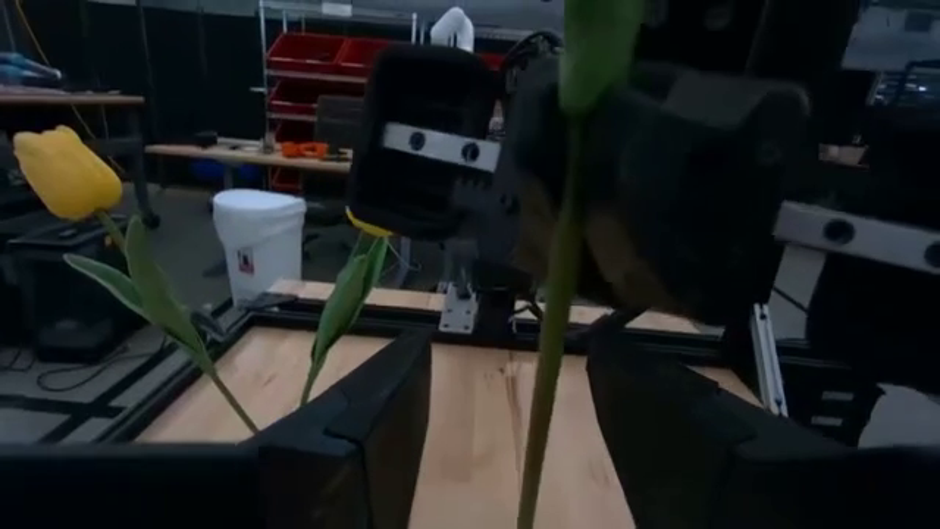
**To centre the yellow tulip located at (74,181) by trimming the frame, which side should I trim, right or left?**
right

**If the gripper sweeps from the far left of the camera view to the far right, does it pass the leaf located at (109,276) after or before passing its current position?**
before

**If the left and right halves of the photo were swapped, would the yellow tulip located at (74,181) end up in the right half?**
yes

